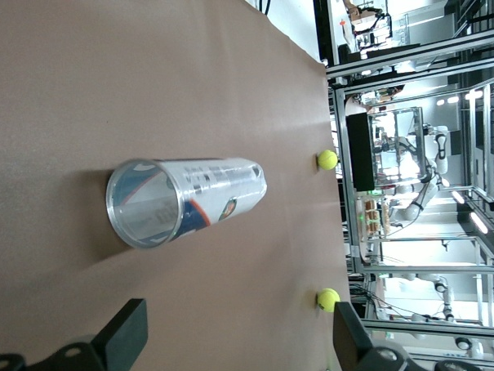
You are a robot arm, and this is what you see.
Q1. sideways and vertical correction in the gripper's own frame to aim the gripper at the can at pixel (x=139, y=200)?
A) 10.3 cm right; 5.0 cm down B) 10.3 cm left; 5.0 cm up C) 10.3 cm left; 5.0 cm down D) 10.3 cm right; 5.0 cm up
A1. B)

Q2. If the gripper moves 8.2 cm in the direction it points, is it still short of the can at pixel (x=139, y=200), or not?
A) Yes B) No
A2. A)

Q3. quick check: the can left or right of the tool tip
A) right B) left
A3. B)

